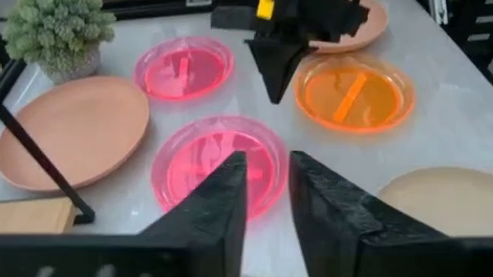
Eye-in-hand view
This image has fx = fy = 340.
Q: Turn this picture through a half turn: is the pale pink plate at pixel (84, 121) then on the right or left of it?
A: Right
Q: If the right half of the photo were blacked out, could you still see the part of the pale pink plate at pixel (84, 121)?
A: Yes
